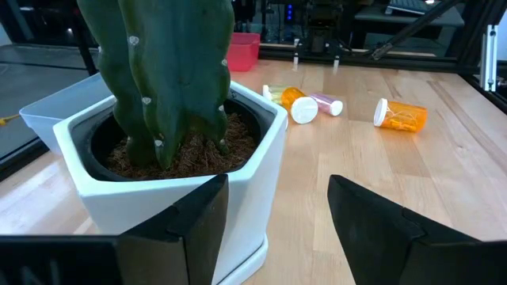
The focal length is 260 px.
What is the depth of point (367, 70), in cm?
68.3
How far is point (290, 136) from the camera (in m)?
0.411
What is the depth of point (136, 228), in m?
0.064
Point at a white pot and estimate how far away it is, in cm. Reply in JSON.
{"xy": [122, 203], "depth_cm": 11.0}
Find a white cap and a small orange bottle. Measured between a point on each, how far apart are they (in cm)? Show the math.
White cap: pixel (305, 107), depth ≈ 42.5 cm
Small orange bottle: pixel (398, 115), depth ≈ 40.8 cm
Gap across the image ≈ 14.8 cm
Depth gap = 42.5 - 40.8 = 1.7 cm
Straight-line distance = √(gap across the image² + depth gap²) = √(14.8² + 1.7²) = 14.9 cm
